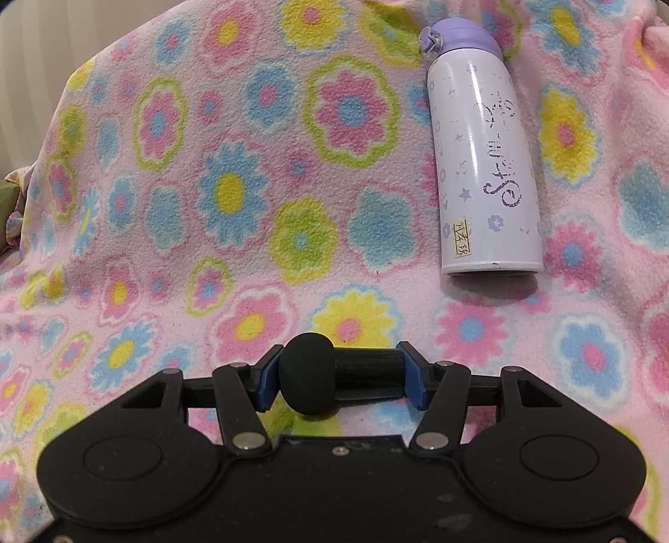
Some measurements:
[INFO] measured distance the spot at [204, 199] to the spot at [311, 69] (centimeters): 12.7
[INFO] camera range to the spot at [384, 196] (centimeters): 20.2
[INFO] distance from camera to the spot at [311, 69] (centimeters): 18.5
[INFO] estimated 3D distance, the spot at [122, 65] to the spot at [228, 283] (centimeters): 24.7
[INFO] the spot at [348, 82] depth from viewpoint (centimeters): 18.7
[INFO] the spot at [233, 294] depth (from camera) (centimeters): 22.1
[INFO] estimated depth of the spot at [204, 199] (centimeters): 22.1
